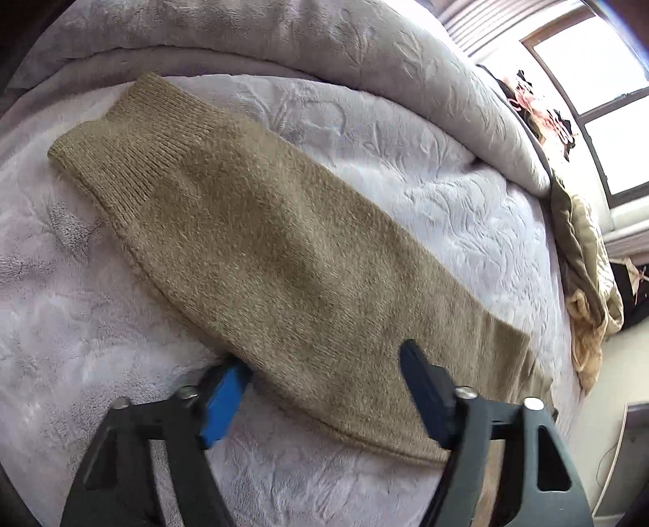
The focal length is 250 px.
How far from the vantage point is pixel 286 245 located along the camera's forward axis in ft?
0.337

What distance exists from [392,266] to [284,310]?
6.0 centimetres

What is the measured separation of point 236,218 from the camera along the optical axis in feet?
0.320

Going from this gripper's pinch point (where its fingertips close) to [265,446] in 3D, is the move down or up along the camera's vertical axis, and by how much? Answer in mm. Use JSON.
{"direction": "down", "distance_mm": 41}

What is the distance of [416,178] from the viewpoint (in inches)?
6.56

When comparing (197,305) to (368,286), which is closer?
(197,305)

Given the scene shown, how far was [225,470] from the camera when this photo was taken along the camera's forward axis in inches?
3.07

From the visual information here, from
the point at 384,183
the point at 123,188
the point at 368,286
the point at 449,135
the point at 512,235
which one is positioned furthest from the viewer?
the point at 512,235

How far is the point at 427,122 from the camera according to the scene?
18.3 centimetres

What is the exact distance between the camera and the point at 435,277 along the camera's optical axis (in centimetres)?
14.2

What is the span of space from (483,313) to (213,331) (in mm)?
189

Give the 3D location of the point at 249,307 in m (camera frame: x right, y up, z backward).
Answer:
(-0.030, -0.013, -0.096)

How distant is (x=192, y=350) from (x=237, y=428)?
0.039 meters

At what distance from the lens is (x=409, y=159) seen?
0.166 meters

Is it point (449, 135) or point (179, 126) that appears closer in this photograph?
point (179, 126)

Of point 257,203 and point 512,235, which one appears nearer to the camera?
point 257,203

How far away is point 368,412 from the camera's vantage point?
10.9 centimetres

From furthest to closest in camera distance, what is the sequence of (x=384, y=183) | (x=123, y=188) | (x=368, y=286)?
1. (x=384, y=183)
2. (x=368, y=286)
3. (x=123, y=188)

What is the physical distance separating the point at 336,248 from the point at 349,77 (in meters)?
0.138

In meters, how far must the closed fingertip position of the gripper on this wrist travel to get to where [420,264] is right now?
0.068

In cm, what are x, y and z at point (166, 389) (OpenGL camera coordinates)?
(-6.5, -4.7, -7.8)

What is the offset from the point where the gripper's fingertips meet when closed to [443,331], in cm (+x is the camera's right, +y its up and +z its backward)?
(7.4, -0.1, -1.1)

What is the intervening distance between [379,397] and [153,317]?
0.362 feet

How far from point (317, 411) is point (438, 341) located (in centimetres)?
8.5

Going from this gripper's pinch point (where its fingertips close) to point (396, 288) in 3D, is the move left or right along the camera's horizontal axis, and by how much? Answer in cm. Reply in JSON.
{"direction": "right", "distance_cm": 3.7}

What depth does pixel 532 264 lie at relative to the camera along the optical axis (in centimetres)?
26.4

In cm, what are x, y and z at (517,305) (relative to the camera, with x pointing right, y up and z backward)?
(21.2, -3.3, -21.5)
